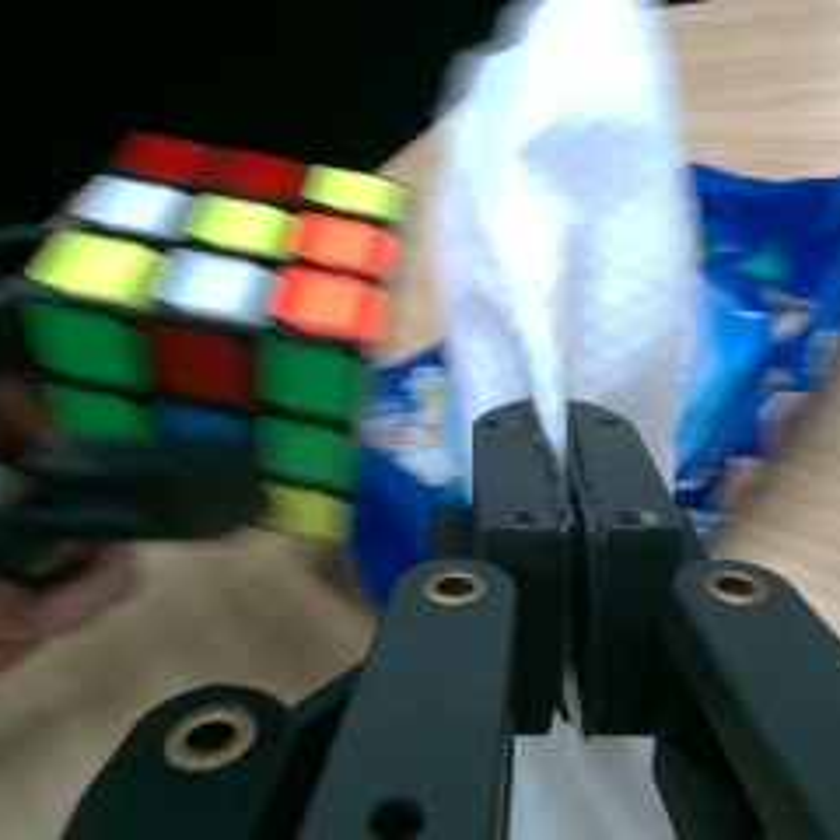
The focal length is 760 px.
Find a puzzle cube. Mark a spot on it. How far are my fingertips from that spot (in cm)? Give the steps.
Where the fingertips would meet: pixel (544, 463), depth ≈ 11.2 cm
Puzzle cube: pixel (204, 302), depth ≈ 12.2 cm
Ahead = object depth - fingertip depth = 12.2 - 11.2 = 1.0 cm
Right of the fingertips ≈ -5.4 cm
Down from the fingertips ≈ -2.5 cm
Distance = √(ahead² + right² + down²) = √(1.0² + (-5.4)² + (-2.5)²) = 6.0 cm
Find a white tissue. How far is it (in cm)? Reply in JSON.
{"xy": [561, 106], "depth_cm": 13.5}
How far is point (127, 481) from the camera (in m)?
0.13
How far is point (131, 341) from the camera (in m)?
0.12
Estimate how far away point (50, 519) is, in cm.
13.4
